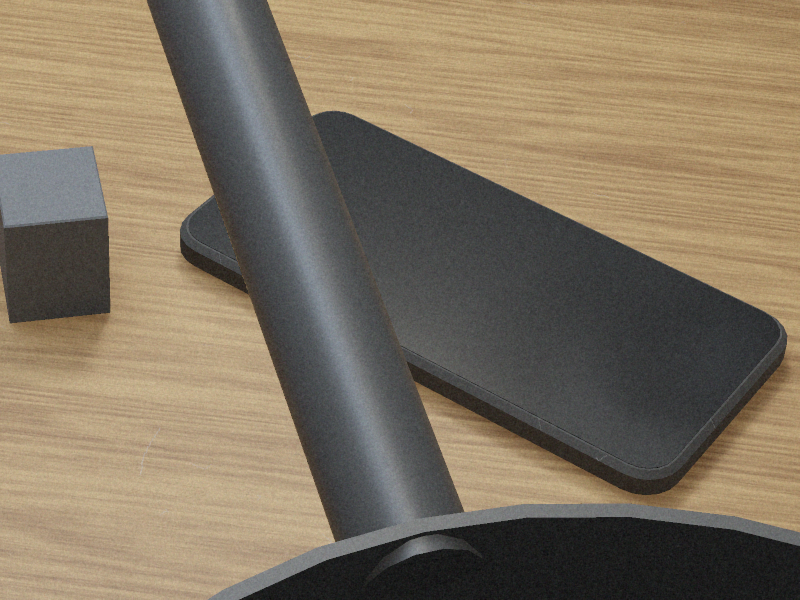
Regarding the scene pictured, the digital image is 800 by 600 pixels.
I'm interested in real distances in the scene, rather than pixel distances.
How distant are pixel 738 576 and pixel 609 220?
0.780 feet

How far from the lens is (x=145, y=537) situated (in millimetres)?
549

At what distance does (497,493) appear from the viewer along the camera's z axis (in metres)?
0.565

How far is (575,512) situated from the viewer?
15.93 inches

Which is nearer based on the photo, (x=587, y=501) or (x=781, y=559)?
(x=781, y=559)

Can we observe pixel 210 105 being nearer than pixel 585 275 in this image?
Yes

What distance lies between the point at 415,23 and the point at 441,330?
0.441 ft

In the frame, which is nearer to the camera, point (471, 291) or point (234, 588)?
point (234, 588)

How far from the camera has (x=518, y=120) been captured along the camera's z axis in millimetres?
667

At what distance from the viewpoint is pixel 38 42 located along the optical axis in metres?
0.680

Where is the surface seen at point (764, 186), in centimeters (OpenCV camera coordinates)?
(9.5, -3.0, 65.3)

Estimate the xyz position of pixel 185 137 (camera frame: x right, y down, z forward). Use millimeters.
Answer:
(-56, -42, 653)

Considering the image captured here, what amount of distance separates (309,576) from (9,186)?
0.220 metres

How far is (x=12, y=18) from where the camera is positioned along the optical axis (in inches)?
27.06

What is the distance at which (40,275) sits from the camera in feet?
1.931

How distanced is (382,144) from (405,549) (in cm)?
25.7

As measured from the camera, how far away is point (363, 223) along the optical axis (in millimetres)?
619

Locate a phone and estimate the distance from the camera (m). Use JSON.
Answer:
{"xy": [535, 312], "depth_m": 0.599}
